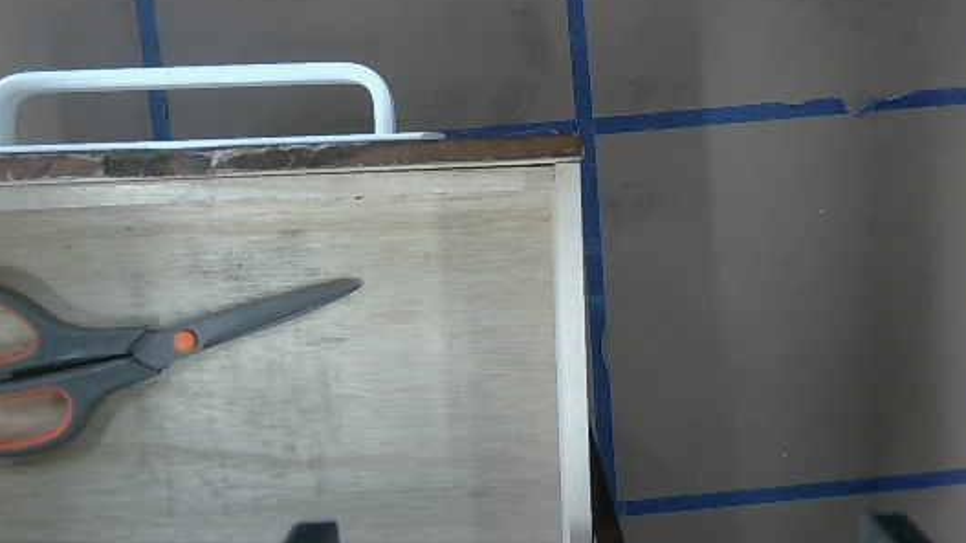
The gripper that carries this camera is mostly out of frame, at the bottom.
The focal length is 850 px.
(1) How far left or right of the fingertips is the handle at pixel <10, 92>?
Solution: Left: 22.3 cm
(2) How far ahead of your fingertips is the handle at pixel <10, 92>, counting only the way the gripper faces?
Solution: 19.2 cm
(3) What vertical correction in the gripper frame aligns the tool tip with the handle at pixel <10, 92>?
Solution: Up: 9.4 cm
